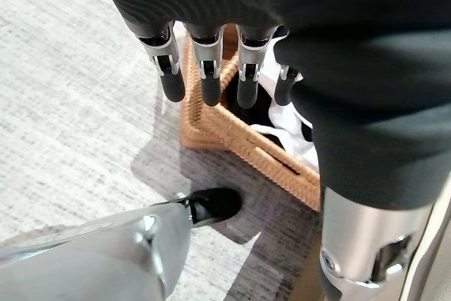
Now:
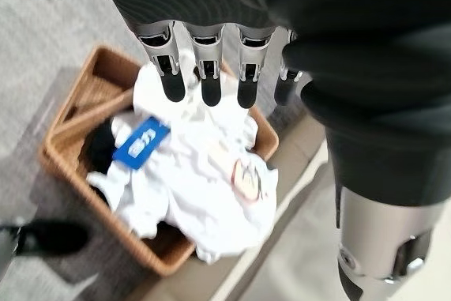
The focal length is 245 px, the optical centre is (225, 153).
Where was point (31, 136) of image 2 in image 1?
[161, 116]
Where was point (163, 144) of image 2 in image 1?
hidden
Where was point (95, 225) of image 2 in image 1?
[242, 186]
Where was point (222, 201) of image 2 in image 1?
hidden
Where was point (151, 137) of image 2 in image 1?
hidden
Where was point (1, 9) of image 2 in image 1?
[90, 2]
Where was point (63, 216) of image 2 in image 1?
[213, 184]
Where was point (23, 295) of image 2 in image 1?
[206, 260]
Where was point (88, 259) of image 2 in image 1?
[247, 220]
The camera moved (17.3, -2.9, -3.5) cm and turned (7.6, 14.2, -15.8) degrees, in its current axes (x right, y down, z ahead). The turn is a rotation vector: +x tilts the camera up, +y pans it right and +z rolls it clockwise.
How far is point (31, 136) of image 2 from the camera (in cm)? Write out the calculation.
Same point in image 1: (161, 116)
Lens distortion: small
With the camera's turn undone = (161, 116) rotated by (-7.6, -14.2, 15.8) degrees = (102, 121)
Shift in x = 102 - 31 = 71 px
Pixels from centre = 102 - 225 = -123 px
Depth = (focal length * move right - pixels from centre * move ahead) / shift = (245 * 17.3 - (-123) * (-3.5)) / 71 = (4238.5 - 430.5) / 71 = 3808 / 71 = 53.6 cm
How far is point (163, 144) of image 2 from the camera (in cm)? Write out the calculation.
Same point in image 1: hidden, so can't triangulate
Depth ≈ 40.8 cm
